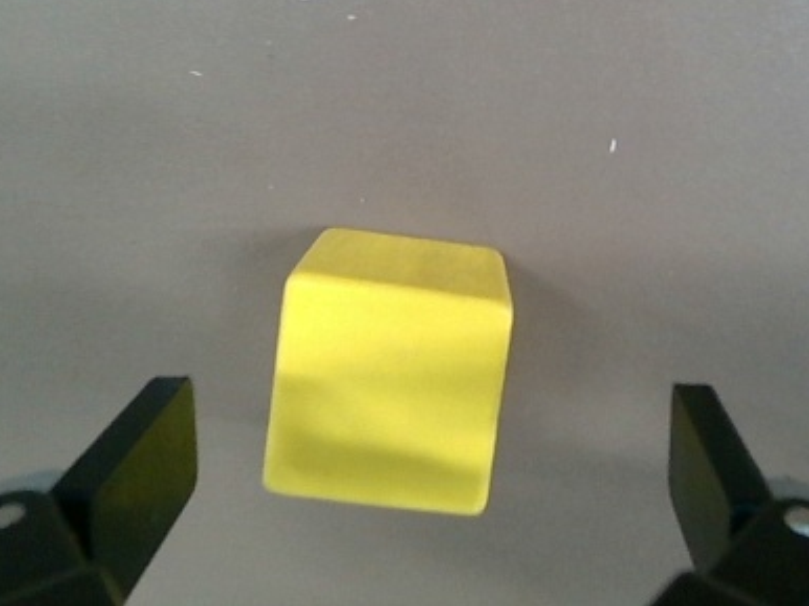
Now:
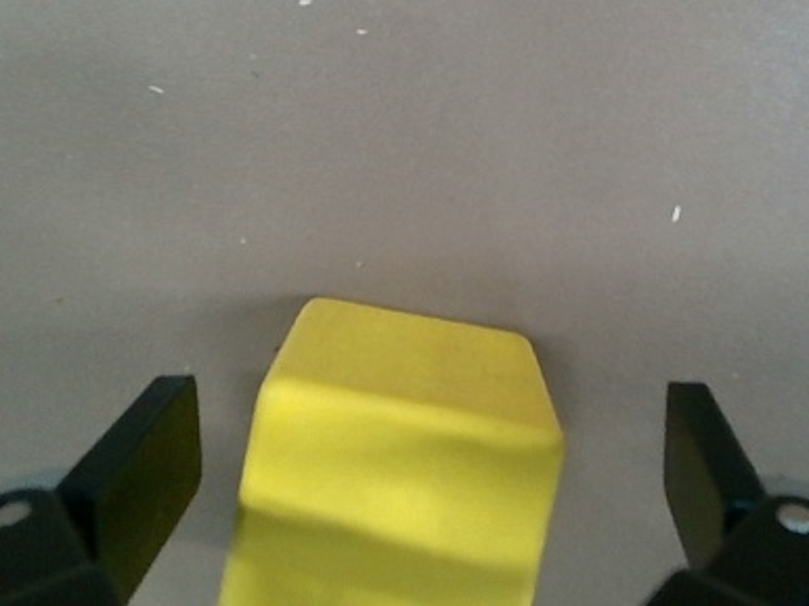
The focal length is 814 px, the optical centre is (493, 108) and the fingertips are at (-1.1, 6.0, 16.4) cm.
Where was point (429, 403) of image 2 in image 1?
[409, 286]
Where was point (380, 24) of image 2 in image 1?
[365, 10]
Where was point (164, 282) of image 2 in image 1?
[211, 222]
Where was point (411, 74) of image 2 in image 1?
[393, 48]
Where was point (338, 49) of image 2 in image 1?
[334, 32]
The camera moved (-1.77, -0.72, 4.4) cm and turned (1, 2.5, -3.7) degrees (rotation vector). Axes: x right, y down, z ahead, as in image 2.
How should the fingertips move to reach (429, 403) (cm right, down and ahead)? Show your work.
Match in image 1: (409, 286)
Lens distortion: small
Without the rotation = (409, 286) rotated by (-1, -2.5, 3.7) degrees = (361, 295)
Disparity in y = 295 - 403 = -108 px
Pixels from centre = 295 - 108 = 187 px
Depth = (focal length * move down - pixels from centre * move ahead) / disparity = (814 * (-0.72) - 187 * 4.4) / (-108) = (-586.08 - 822.8) / (-108) = -1408.88 / (-108) = 13.0 cm
Right of the camera = (x - centre x) * depth / focal length = (429 - 493) * 13.0 / 814 = -1.0 cm
Down from the camera = (y - centre y) * depth / focal length = (403 - 108) * 13.0 / 814 = 4.7 cm
From the fingertips = (right, down, depth) - fingertips = (-1.0, 4.7, 13.0) - (-1.1, 6.0, 16.4) = (0.1, -1.3, -3.4) cm
Between the fingers? maybe
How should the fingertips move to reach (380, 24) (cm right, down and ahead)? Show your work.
Match in image 1: (365, 10)
Lens distortion: small
Without the rotation = (365, 10) rotated by (-1, -2.5, 3.7) degrees = (335, 14)
Disparity in x = 335 - 380 = -45 px
Pixels from centre = 335 - 493 = -158 px
Depth = (focal length * move right - pixels from centre * move ahead) / disparity = (814 * (-1.77) - (-158) * 4.4) / (-45) = (-1440.78 - (-695.2)) / (-45) = -745.58 / (-45) = 16.6 cm
Right of the camera = (x - centre x) * depth / focal length = (380 - 493) * 16.6 / 814 = -2.3 cm
Down from the camera = (y - centre y) * depth / focal length = (24 - 108) * 16.6 / 814 = -1.7 cm
From the fingertips = (right, down, depth) - fingertips = (-2.3, -1.7, 16.6) - (-1.1, 6.0, 16.4) = (-1.2, -7.7, 0.2) cm
Between the fingers? no
